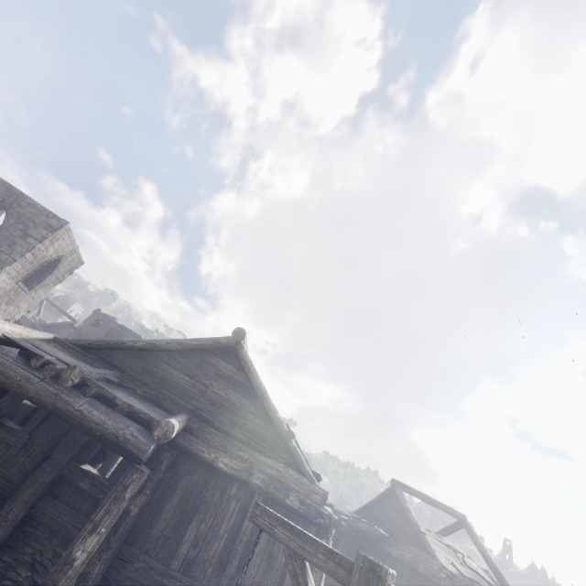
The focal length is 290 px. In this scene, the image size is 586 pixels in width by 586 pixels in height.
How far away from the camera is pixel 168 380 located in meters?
8.61

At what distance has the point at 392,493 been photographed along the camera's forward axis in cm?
1819

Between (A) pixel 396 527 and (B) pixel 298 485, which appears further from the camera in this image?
(A) pixel 396 527

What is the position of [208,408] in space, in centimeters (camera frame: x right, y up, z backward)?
(-246, -337, -852)

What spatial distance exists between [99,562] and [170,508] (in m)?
1.53

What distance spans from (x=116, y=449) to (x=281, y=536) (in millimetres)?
4340

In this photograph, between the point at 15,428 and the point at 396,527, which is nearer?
the point at 15,428

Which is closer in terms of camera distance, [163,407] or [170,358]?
[163,407]

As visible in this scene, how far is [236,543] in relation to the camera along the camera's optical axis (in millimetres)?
7090

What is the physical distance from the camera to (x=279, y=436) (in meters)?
8.57

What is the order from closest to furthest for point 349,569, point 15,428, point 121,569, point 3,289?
point 349,569 → point 121,569 → point 15,428 → point 3,289

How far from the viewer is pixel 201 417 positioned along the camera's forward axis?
841cm

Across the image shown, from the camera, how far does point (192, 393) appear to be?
8602 millimetres

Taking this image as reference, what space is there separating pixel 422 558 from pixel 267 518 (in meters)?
16.4

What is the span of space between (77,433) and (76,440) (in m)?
0.16

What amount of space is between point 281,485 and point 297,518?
87 centimetres

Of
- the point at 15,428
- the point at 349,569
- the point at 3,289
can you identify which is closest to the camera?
the point at 349,569

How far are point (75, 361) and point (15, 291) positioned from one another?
17.6 m

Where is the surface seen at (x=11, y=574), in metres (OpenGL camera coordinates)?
(-5.74, -5.74, -5.98)

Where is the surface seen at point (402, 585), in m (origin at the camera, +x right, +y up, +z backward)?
(5.21, -13.93, -13.95)

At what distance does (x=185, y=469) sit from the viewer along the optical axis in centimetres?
767

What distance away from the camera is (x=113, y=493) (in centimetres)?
538

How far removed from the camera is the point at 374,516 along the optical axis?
60.9 feet
